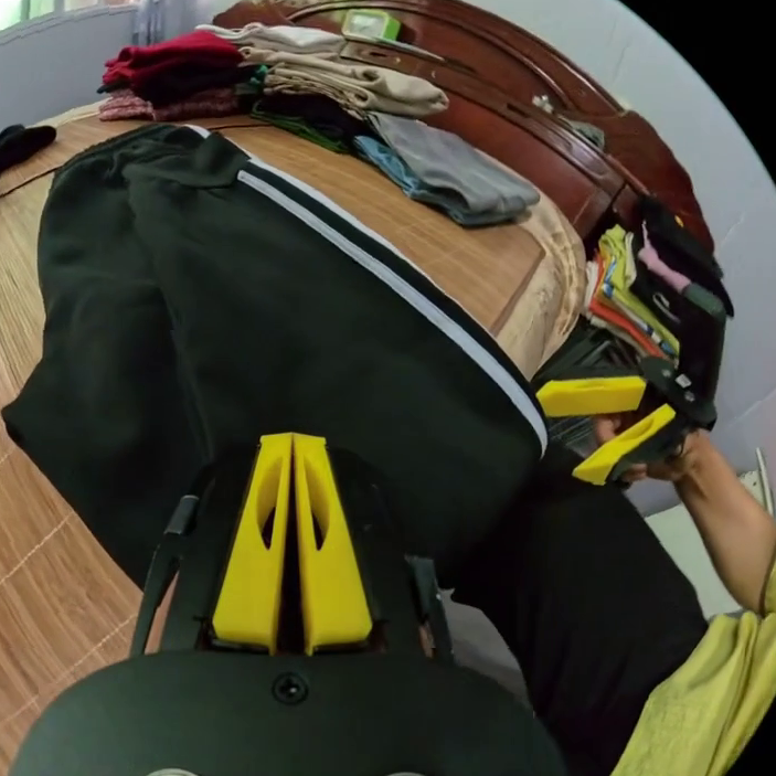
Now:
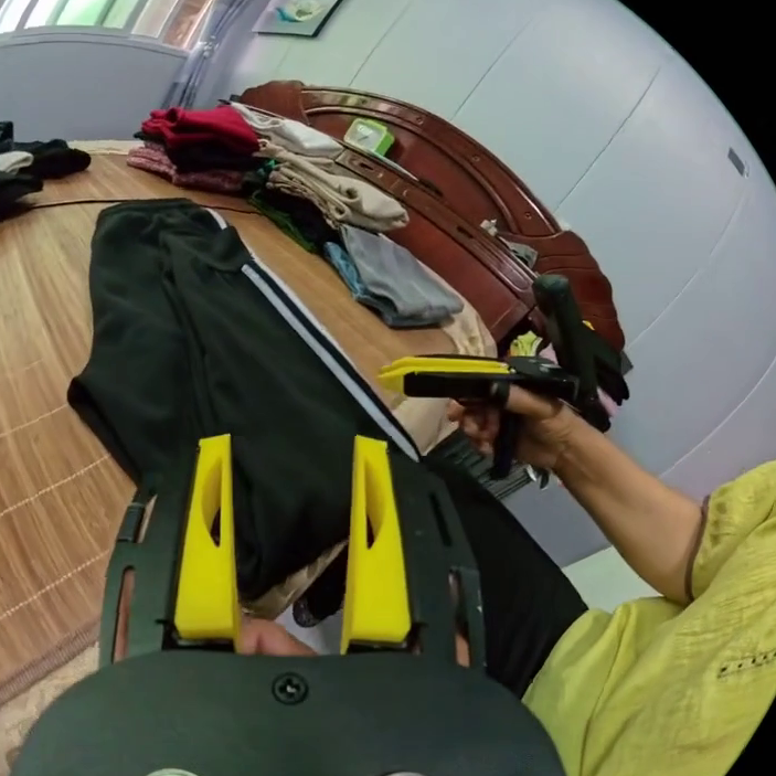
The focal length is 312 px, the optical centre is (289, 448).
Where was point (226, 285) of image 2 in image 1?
[217, 202]
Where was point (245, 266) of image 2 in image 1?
[242, 173]
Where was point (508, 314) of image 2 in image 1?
[589, 204]
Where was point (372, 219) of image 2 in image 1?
[404, 102]
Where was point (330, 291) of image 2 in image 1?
[375, 191]
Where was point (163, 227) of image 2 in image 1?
[128, 162]
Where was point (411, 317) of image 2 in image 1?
[485, 212]
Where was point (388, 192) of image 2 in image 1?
[413, 75]
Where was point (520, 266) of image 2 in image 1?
[590, 147]
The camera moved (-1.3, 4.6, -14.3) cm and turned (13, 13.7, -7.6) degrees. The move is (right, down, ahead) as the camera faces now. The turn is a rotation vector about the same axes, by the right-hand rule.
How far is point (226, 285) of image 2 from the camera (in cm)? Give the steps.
Same point in image 1: (217, 202)
Lens distortion: too large to triangulate
Depth ≈ 45.2 cm
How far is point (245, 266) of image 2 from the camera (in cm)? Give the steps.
Same point in image 1: (242, 173)
Lens distortion: too large to triangulate
Depth ≈ 46.7 cm
